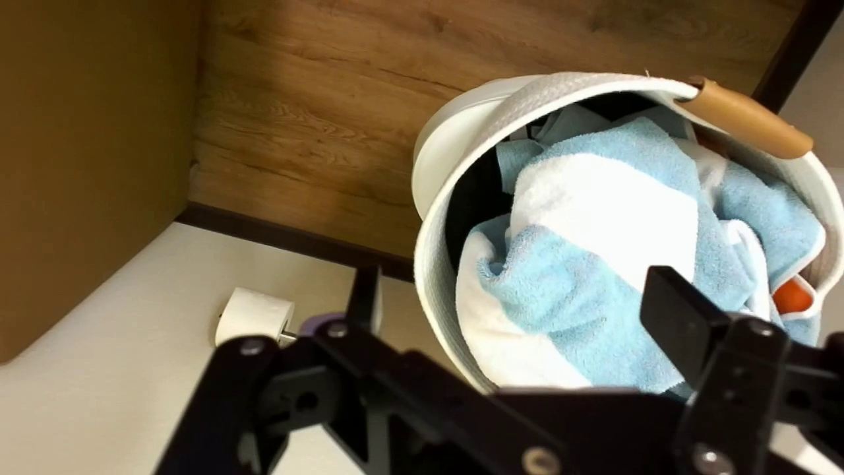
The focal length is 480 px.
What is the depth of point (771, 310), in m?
0.494
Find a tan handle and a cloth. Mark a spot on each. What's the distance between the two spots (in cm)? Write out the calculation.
Tan handle: at (748, 118), depth ≈ 40.9 cm
Cloth: at (603, 204), depth ≈ 42.9 cm
Difference across the image ≈ 13.5 cm
Depth difference = 42.9 − 40.9 = 2.0 cm
Total distance = √(difference across the image² + depth difference²) = √(13.5² + 2.0²) = 13.6 cm
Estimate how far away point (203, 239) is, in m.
1.207
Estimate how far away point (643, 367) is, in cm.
45.8
